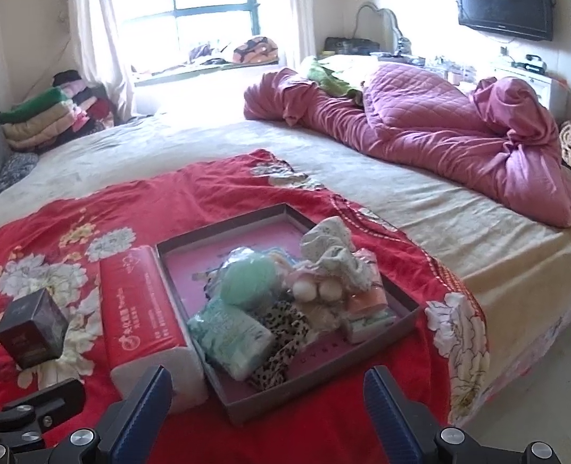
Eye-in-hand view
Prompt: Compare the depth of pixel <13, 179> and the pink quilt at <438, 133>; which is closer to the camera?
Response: Pretty sure it's the pink quilt at <438, 133>.

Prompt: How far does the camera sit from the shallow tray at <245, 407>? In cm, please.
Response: The camera is 24.4 cm from the shallow tray at <245, 407>.

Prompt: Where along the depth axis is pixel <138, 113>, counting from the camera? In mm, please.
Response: I'd say 2600 mm.

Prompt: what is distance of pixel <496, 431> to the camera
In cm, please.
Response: 62.2 cm or so.

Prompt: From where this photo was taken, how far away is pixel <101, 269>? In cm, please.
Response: About 32.9 cm from the camera.

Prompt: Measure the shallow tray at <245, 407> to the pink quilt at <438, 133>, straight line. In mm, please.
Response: Best guess: 776 mm.

